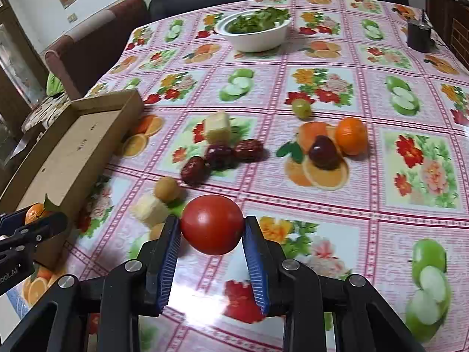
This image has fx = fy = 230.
Sweeping your gaze up the frame from its lower edge, which would you notice first, the red tomato at (213, 223) or the small orange at (351, 133)?
A) the red tomato
B) the small orange

A) the red tomato

Which way could the small orange at (351, 133) slide in the image and risk hitting the red tomato at (213, 223), left or right?
A) right
B) left

B) left

Which vertical edge of the frame is the closest one to the small orange at (351, 133), left or right?
A) right
B) left

A) right

Sorting items by how far they are from the camera, closest first, does the small orange at (351, 133) come after the red tomato at (213, 223)?
A) yes
B) no

A) yes

